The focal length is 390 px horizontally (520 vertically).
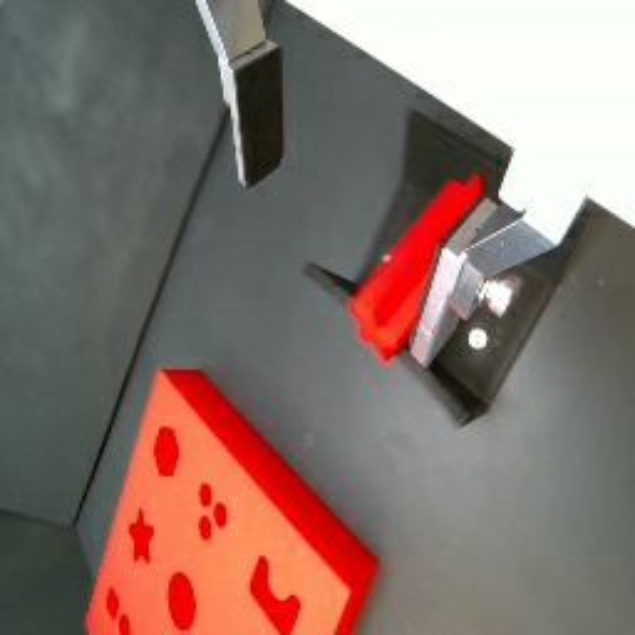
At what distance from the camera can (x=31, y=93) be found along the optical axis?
1.219ft

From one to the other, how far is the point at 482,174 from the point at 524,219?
0.558ft

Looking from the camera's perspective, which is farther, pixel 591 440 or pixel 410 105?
pixel 410 105

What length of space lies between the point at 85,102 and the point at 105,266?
0.13m

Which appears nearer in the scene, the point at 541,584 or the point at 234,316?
the point at 541,584

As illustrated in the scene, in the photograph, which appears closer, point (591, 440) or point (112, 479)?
point (591, 440)

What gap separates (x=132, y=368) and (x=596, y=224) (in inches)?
18.33

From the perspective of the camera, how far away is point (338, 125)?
33.6 centimetres

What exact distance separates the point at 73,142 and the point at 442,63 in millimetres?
422

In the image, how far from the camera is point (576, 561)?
22.6 cm

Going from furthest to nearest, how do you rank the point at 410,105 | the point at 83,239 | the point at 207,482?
the point at 83,239, the point at 207,482, the point at 410,105

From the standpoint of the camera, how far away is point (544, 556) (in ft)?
0.77

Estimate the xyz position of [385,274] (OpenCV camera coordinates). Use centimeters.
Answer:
(4.5, -2.0, 23.0)

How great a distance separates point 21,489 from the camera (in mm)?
483

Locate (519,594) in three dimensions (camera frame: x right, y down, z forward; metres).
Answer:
(0.131, 0.129, 0.240)

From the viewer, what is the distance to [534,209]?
86 millimetres

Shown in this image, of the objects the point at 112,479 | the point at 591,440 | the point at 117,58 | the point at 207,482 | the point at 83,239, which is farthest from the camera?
the point at 112,479

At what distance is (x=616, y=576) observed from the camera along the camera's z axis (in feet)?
0.71

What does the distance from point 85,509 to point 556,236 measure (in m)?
0.58

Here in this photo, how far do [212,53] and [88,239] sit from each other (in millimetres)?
198

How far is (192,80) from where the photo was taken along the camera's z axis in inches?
15.31

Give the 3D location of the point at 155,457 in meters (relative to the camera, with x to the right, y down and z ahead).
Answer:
(-0.145, 0.097, 0.362)

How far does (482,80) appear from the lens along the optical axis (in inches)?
2.78
